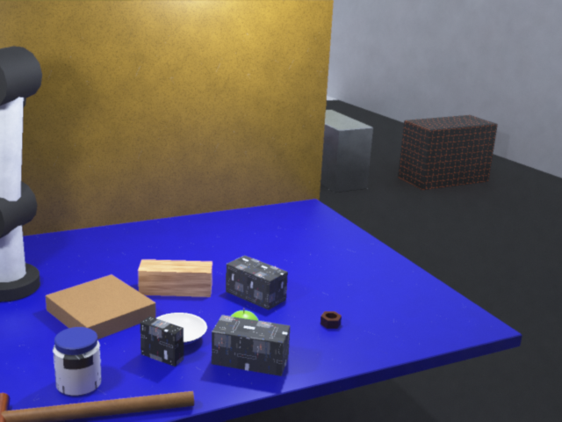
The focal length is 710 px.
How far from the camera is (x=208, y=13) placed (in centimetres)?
186.5

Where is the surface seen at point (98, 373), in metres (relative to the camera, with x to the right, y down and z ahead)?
(-0.319, 0.284, 1.227)

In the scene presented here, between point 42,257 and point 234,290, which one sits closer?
point 234,290

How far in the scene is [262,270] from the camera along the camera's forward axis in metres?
1.558

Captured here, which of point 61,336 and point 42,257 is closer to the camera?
point 61,336

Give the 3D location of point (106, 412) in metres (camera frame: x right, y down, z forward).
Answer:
(-0.287, 0.332, 1.155)

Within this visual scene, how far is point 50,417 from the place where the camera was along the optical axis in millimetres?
1131

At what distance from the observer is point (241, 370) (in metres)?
1.315

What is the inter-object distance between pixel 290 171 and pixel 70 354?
1100 mm

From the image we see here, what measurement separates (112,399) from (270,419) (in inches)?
42.15

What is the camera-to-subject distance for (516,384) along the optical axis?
241.9 cm

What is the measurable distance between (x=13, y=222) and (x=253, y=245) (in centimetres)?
63.0

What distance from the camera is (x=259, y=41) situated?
1958mm

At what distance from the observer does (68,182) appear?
1.847 m

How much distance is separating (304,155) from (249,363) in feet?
3.156

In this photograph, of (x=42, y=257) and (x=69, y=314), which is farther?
(x=42, y=257)

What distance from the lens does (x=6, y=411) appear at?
1127 mm
